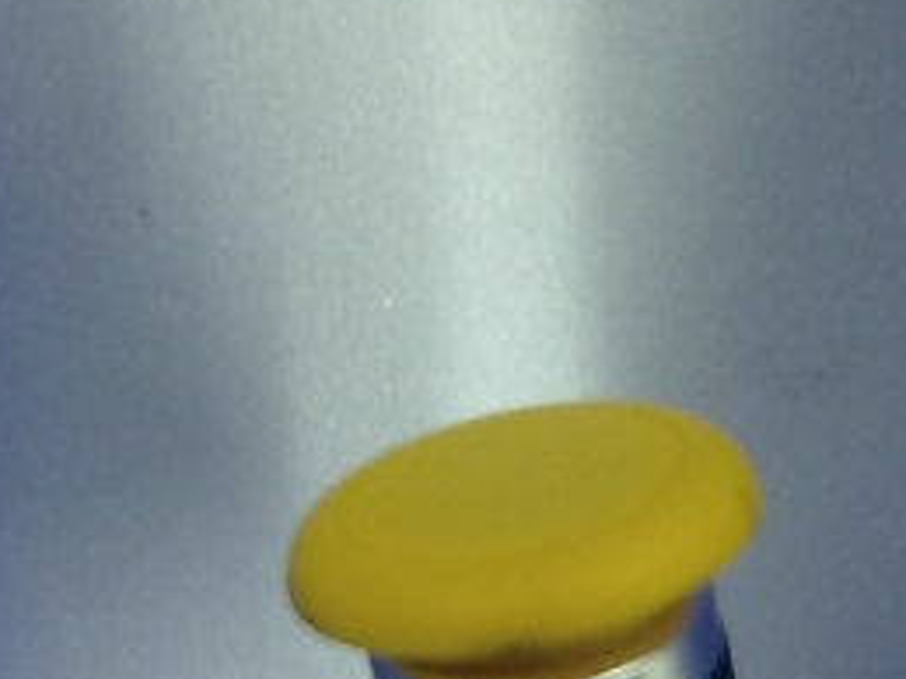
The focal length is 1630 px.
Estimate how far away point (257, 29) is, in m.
0.205
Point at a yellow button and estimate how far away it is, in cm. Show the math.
Location: (529, 537)
Opposite edges: (295, 598), (762, 504)
Span in the image = √((762 - 295)² + (598 - 504)²) = 476 px
Real span ≈ 4.1 cm
Depth = focal length · real span / span in the image = 1630 · 4.1 / 476 = 14.0 cm
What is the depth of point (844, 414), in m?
0.215
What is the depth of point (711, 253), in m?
0.209
